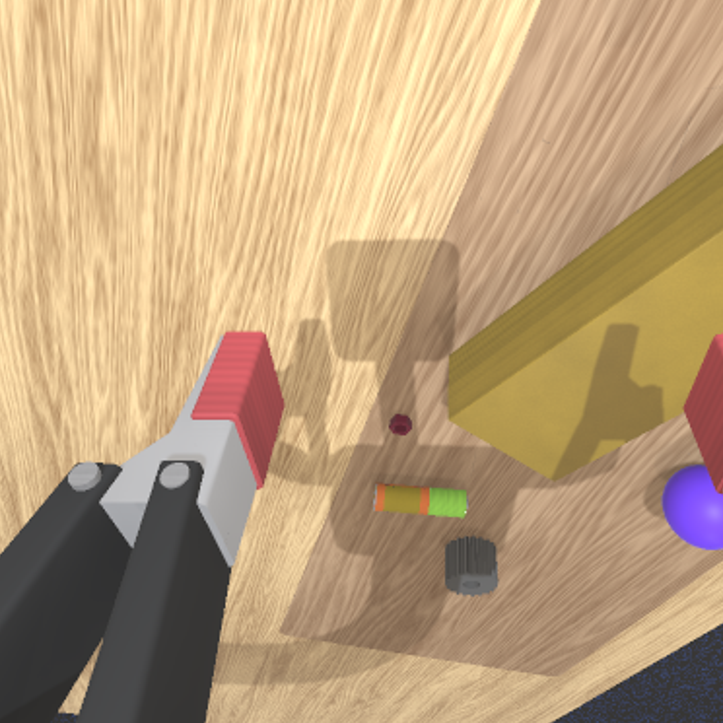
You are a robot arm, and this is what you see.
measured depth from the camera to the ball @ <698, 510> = 26 cm
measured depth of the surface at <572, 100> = 16 cm
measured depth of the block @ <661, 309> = 17 cm
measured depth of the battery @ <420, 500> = 32 cm
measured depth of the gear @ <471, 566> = 35 cm
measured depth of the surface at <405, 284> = 23 cm
